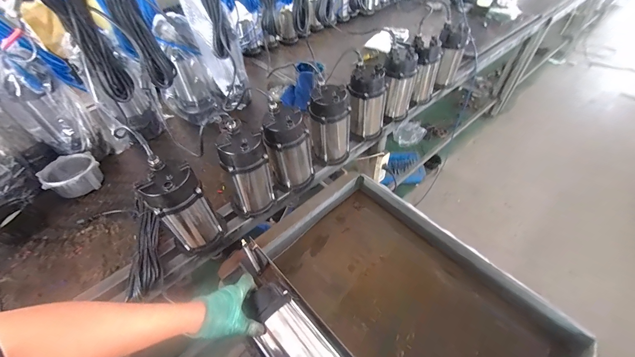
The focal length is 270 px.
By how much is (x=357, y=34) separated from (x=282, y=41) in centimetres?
62.8

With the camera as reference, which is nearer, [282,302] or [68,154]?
[282,302]

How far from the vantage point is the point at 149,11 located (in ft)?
3.05

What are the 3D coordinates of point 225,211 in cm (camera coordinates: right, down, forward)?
(-28.9, 10.5, 84.3)

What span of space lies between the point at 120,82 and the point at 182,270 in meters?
0.56

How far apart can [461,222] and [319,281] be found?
4.338ft

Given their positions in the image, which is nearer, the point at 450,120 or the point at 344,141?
the point at 344,141

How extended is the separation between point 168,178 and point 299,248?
0.43 m

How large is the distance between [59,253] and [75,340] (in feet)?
2.02

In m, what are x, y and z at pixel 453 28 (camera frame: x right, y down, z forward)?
(0.596, -0.657, 1.172)

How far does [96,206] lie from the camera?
0.88 metres

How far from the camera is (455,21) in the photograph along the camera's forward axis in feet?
3.89

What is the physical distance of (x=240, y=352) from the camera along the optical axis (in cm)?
127.2

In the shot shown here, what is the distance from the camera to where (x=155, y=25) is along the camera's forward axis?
0.90 metres

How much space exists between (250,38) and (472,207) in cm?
179.0

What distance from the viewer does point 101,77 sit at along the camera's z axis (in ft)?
2.38

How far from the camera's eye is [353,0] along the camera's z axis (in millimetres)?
1186

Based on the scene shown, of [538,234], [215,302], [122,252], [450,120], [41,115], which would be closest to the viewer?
[215,302]

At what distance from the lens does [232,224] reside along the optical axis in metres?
0.81

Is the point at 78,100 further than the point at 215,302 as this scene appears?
Yes

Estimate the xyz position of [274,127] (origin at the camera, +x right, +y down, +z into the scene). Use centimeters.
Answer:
(-11.8, -13.9, 72.7)

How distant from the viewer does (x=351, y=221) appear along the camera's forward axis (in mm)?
1079

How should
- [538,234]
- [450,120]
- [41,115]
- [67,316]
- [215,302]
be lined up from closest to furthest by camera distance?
1. [67,316]
2. [215,302]
3. [41,115]
4. [538,234]
5. [450,120]
